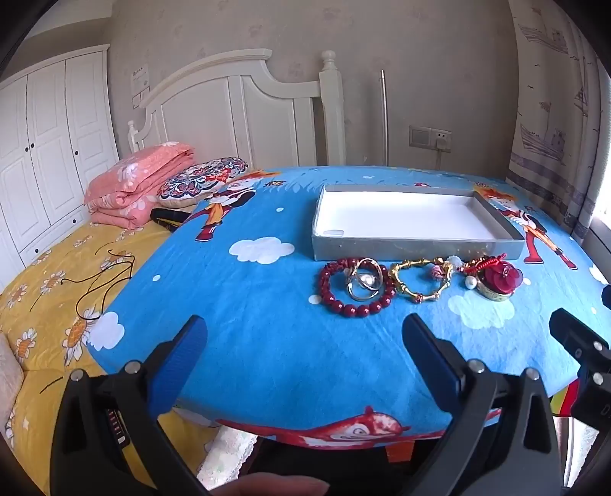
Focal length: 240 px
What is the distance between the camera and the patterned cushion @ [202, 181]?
697 millimeters

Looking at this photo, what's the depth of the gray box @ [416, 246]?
236 millimeters

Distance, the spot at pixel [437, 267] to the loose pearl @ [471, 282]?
43 millimeters

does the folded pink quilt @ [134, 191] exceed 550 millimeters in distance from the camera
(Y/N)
Y

